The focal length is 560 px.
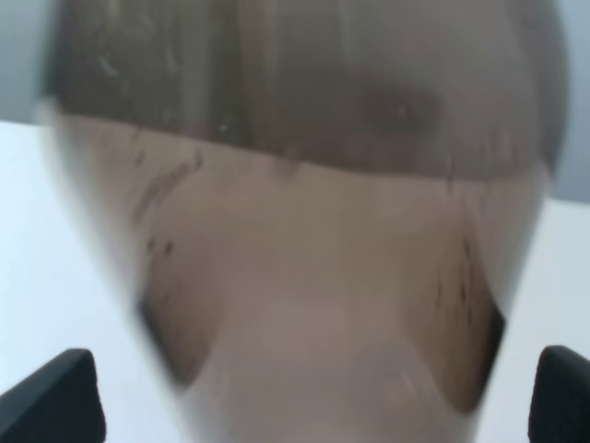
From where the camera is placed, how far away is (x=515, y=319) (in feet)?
0.940

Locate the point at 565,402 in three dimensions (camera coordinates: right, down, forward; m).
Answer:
(0.048, 0.033, 0.102)

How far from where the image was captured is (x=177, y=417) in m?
0.248

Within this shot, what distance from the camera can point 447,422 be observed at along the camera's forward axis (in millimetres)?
245

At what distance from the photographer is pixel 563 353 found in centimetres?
11.0

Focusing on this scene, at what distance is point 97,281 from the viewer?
30.9 centimetres

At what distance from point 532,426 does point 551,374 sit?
1.8 cm

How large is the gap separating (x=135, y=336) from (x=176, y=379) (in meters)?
0.035

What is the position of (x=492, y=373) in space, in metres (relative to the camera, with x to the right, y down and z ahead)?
(0.091, 0.070, 0.264)

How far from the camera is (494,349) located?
275 mm

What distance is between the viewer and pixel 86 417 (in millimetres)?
113

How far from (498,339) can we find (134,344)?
0.588ft

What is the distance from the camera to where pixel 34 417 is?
0.095 m

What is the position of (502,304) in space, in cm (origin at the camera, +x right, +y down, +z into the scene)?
(10.8, 4.3, 29.7)

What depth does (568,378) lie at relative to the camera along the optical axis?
10.1 cm

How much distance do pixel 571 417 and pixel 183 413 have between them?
0.608ft

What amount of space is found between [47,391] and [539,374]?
3.68 inches
